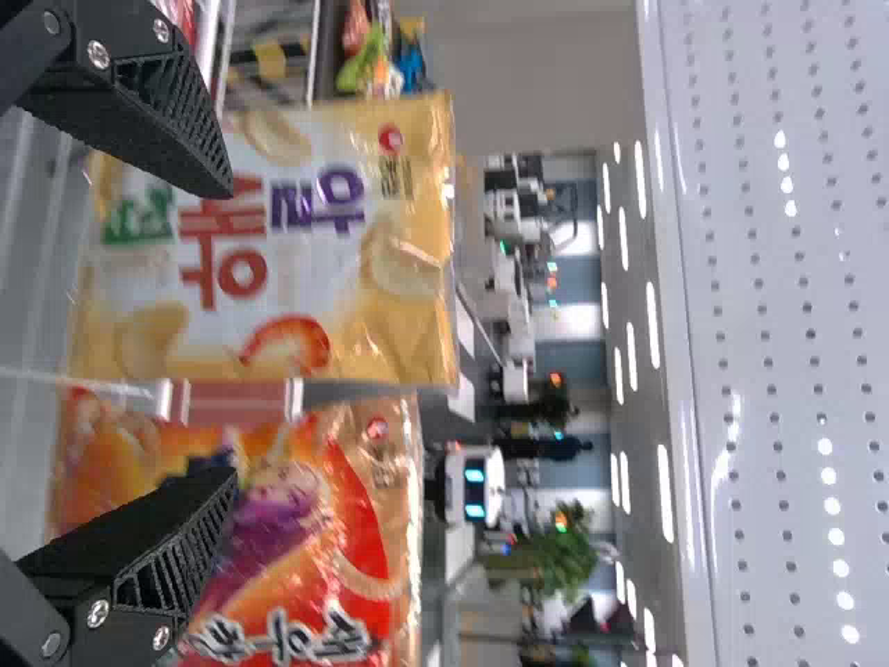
Q1. How wide should I open the fingers to get around the yellow snack bag seen at [316, 274]?
A1. It measures about 8.1 in.

Q2. Looking at this photo, what's the depth of the yellow snack bag seen at [316, 274]?
A2. 11.8 in or so.

